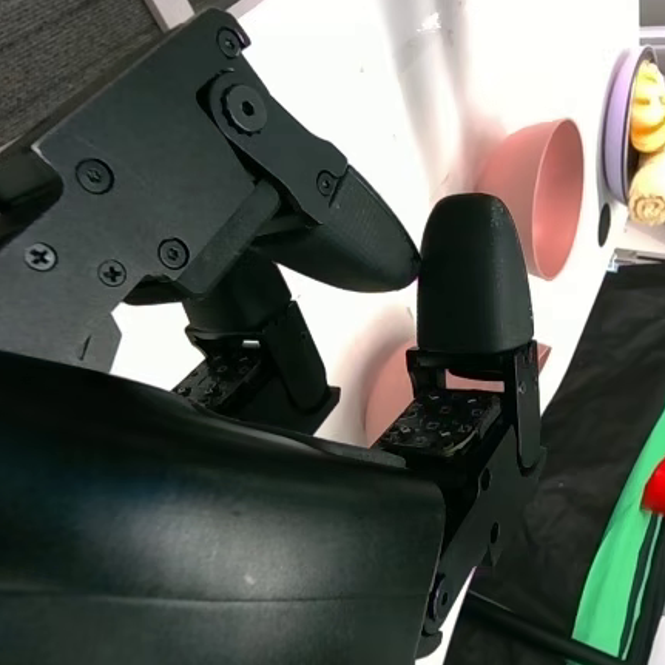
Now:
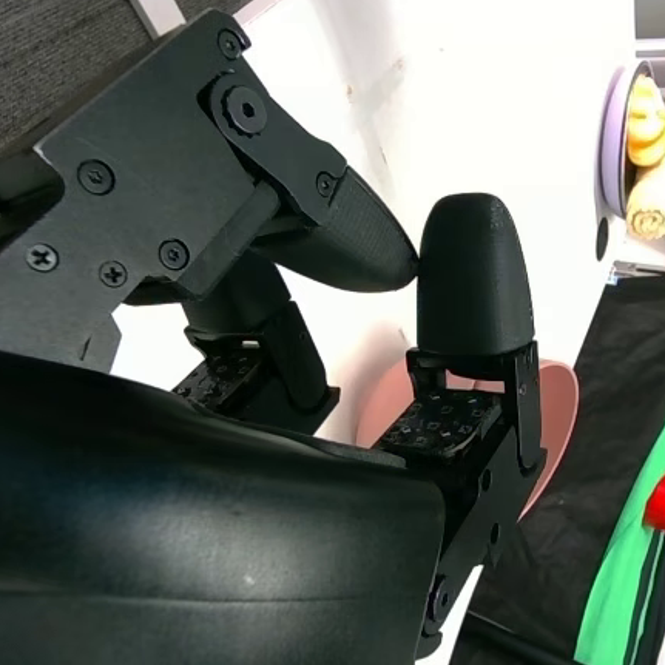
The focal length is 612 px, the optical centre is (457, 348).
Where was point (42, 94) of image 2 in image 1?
[47, 76]
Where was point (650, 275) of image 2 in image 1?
[650, 262]
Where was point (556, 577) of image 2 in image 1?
[555, 559]
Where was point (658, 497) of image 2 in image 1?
[656, 481]
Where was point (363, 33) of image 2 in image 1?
[375, 14]
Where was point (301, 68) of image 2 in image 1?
[316, 47]
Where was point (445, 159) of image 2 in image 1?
[452, 141]
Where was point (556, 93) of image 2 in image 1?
[561, 78]
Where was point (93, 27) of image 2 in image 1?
[97, 8]
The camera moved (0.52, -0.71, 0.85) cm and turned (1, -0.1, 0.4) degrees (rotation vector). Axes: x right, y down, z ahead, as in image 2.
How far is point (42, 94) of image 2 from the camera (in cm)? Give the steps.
In image 1: (47, 76)
Lens distortion: too large to triangulate
Depth by eye ≈ 78.3 cm
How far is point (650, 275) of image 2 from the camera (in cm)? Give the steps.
In image 1: (650, 262)
Lens distortion: small
Corrected for the turn = (650, 262) rotated by (-1, 0.1, -0.4) degrees = (650, 271)
Shift in y = 271 - 275 = -4 px, too small to triangulate
Depth by eye ≈ 108.5 cm
